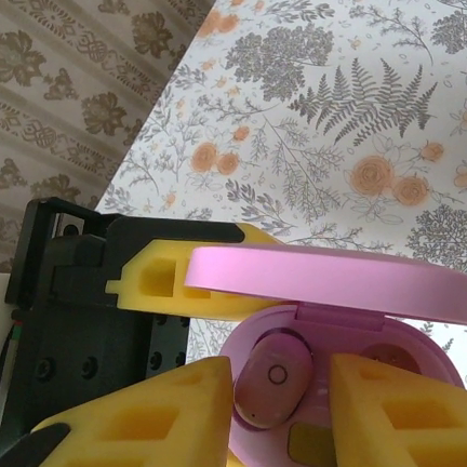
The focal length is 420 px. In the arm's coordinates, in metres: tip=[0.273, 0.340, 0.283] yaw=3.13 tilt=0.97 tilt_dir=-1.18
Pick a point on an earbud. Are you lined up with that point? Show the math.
Earbud: at (274, 377)
Going straight down, the gripper lands at: (280, 374)
Gap right in the image ≈ 0.002 m
Gap up in the image ≈ -0.001 m
Image right, in the arm's axes = (cos(yaw), sin(yaw)) = (cos(3.13), sin(3.13)) = (-1.000, 0.012)
Image up, in the arm's axes = (-sin(yaw), cos(yaw)) = (-0.012, -1.000)
Move = gap right · image right + gap up · image up = 0.002 · (-1.000, 0.012) + (-0.001) · (-0.012, -1.000) = (-0.002, 0.001) m
New position = tip + move = (0.273, 0.340) + (-0.002, 0.001) = (0.271, 0.341) m
Length of the move = √((-0.002)² + 0.001²) = 0.002 m
Lined up (within 0.02 m)? 0.002 < 0.02, so yes
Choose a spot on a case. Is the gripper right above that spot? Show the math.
Case: at (337, 279)
Going straight down, the gripper lands at: (280, 374)
Gap right in the image ≈ 0.025 m
Gap up in the image ≈ 0.012 m
Image right, in the arm's axes = (cos(yaw), sin(yaw)) = (cos(3.13), sin(3.13)) = (-1.000, 0.012)
Image up, in the arm's axes = (-sin(yaw), cos(yaw)) = (-0.012, -1.000)
Move = gap right · image right + gap up · image up = 0.025 · (-1.000, 0.012) + 0.012 · (-0.012, -1.000) = (-0.025, -0.012) m
New position = tip + move = (0.273, 0.340) + (-0.025, -0.012) = (0.248, 0.328) m
Length of the move = √((-0.025)² + (-0.012)²) = 0.028 m
Lined up (within 0.02 m)? 0.028 ≥ 0.02, so no
